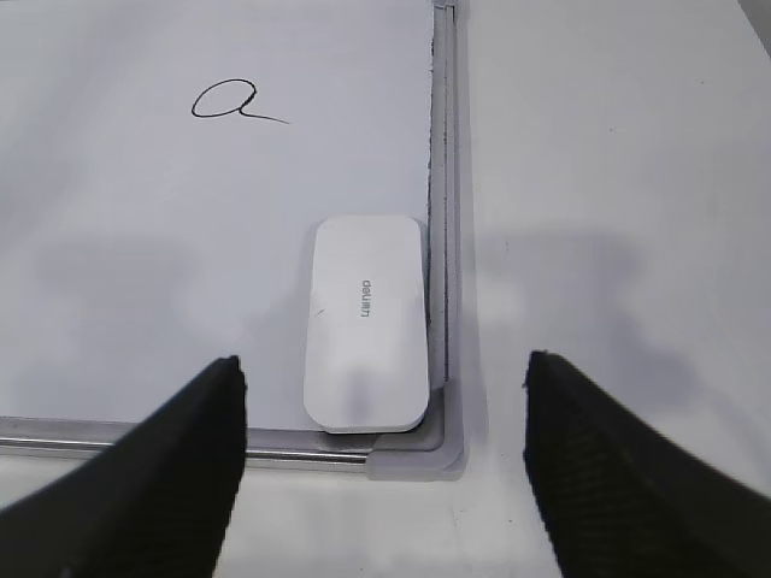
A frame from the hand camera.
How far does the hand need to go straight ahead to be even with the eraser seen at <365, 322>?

0.189 metres.

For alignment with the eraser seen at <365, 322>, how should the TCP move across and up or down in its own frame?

0.006 metres to the left, then 0.092 metres down.

